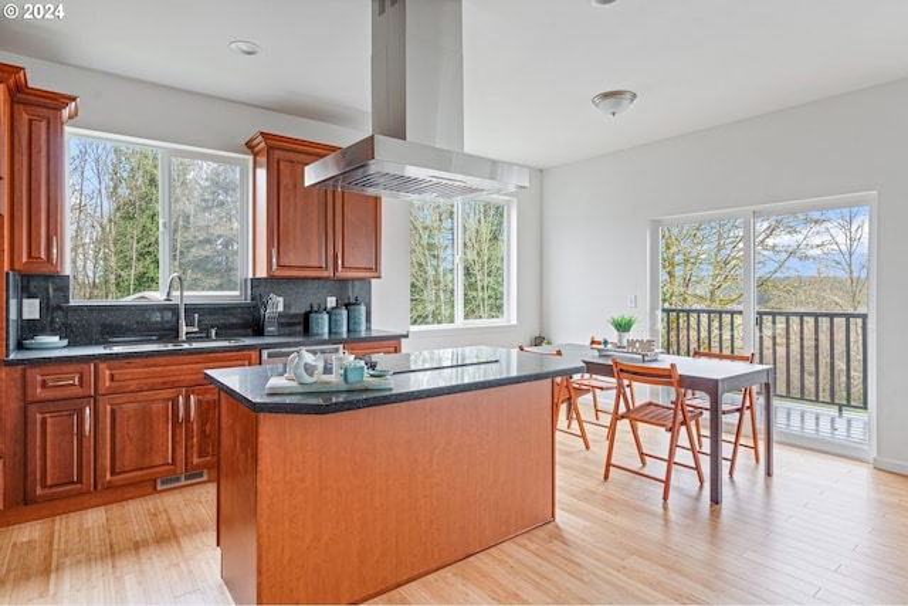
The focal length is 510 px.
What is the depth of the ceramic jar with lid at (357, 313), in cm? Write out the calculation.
Opposite edges: (355, 296), (358, 334)
True span: about 32.0 cm
Apparent span = sqrt((358 - 355)^2 + (334 - 296)^2) = 38 px
Depth = focal length * true span / apparent span = 510 * 32.0 / 38 = 429.5 cm
